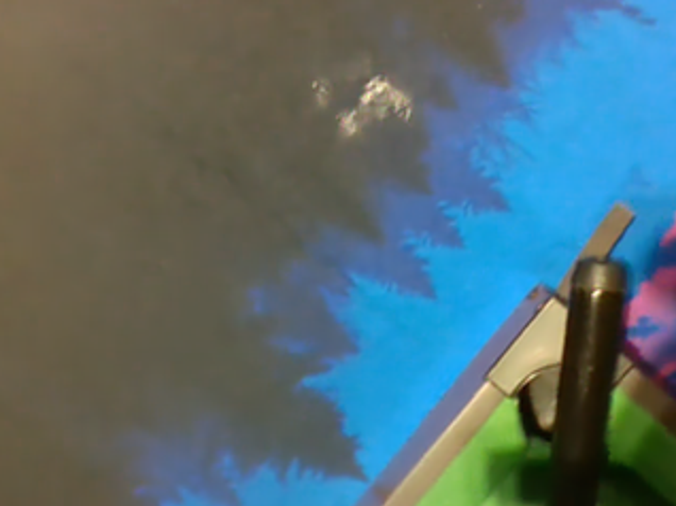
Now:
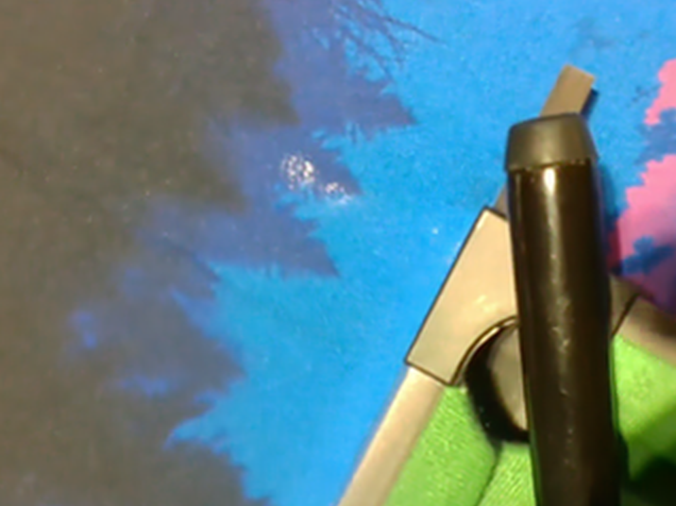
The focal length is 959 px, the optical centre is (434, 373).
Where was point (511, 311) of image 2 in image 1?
[556, 361]
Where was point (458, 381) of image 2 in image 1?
[514, 395]
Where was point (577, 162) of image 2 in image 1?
[614, 291]
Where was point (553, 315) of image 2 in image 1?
[582, 373]
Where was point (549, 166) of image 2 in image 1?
[597, 289]
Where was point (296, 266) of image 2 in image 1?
[409, 288]
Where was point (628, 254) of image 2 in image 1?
[632, 324]
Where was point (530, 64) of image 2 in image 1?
[594, 187]
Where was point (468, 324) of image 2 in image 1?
[528, 363]
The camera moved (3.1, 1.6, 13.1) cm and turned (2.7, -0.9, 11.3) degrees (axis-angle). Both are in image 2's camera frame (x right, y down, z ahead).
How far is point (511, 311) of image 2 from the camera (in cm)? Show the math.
Same point in image 1: (556, 361)
Lens distortion: small
With the camera's turn undone = (556, 361) rotated by (-2.7, 0.9, -11.3) degrees = (571, 381)
Disparity in y = 381 - 311 = 70 px
Pixels from centre = 381 - 373 = 8 px
Depth = (focal length × move down - pixels from centre × move ahead) / disparity = (959 × 1.6 - 8 × 13.1) / 70 = (1534.4 - 104.8) / 70 = 1429.6 / 70 = 20.4 cm
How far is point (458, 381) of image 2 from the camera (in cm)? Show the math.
Same point in image 1: (514, 395)
Lens distortion: small
With the camera's turn undone = (514, 395) rotated by (-2.7, 0.9, -11.3) degrees = (536, 422)
Disparity in x = 536 - 458 = 78 px
Pixels from centre = 536 - 434 = 102 px
Depth = (focal length × move right - pixels from centre × move ahead) / disparity = (959 × 3.1 - 102 × 13.1) / 78 = (2972.9 - 1336.2) / 78 = 1636.7 / 78 = 21.0 cm
